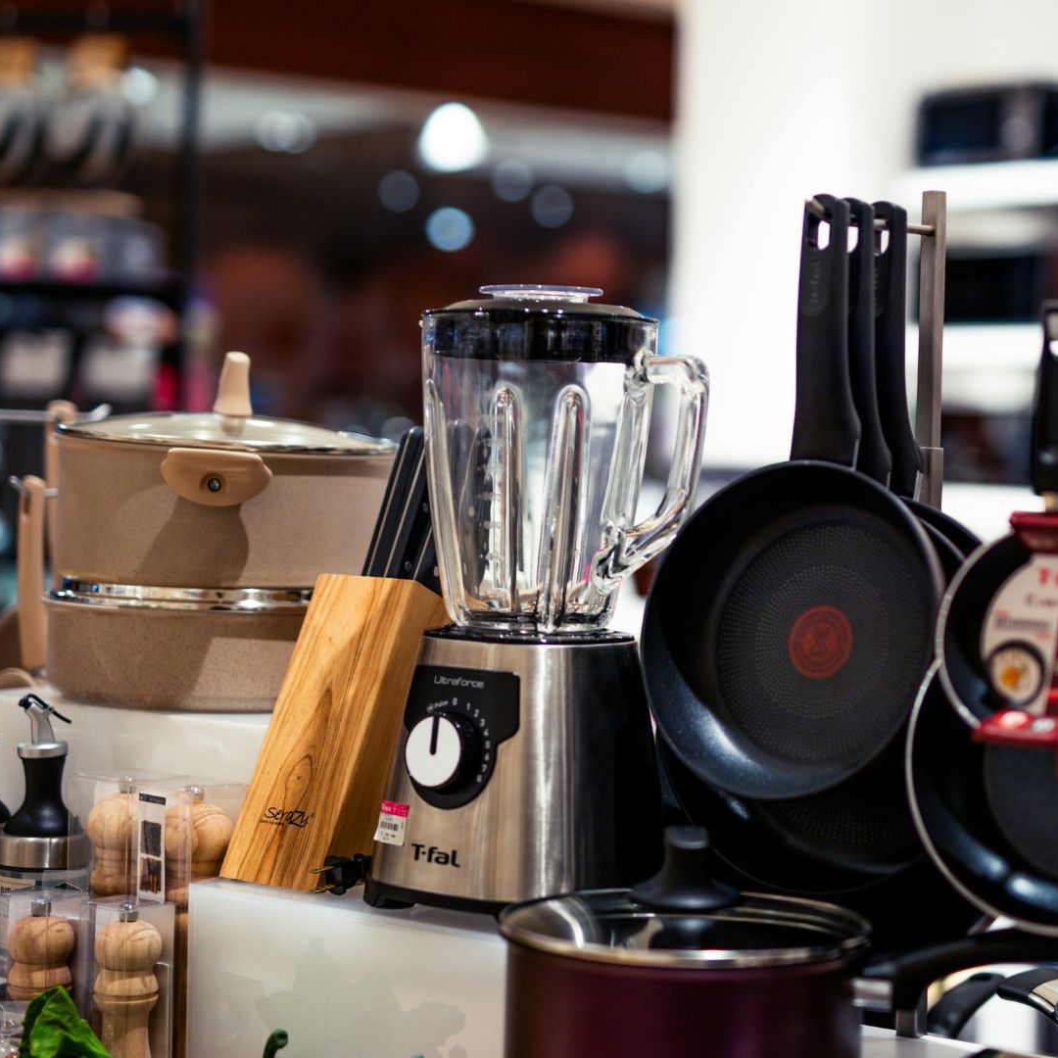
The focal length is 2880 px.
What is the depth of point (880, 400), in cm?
175.9
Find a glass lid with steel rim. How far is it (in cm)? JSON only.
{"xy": [685, 921], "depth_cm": 157.9}
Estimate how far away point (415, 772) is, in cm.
173.3
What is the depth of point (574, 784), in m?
1.72
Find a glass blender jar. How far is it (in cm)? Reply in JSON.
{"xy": [550, 455], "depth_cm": 186.8}
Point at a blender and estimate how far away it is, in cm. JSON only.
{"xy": [535, 602], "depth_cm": 187.7}
